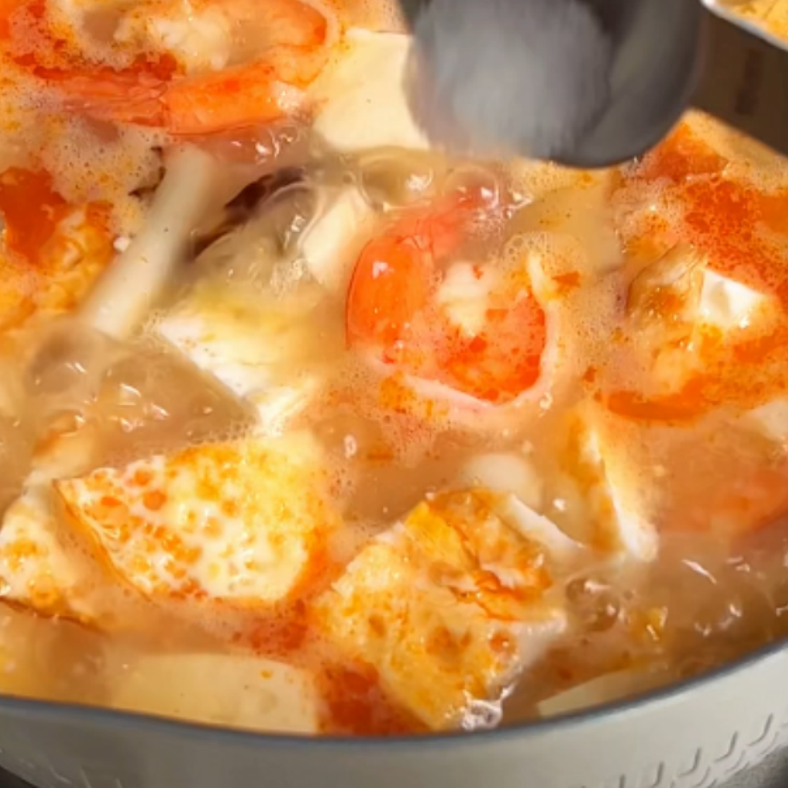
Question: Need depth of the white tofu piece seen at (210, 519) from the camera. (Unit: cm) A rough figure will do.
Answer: 37

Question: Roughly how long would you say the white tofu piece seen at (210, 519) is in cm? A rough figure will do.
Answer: 4

